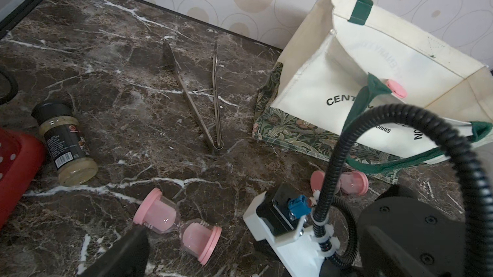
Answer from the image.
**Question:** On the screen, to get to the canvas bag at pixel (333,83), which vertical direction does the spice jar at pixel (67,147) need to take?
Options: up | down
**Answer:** up

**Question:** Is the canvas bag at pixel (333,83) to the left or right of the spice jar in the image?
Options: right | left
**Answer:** right

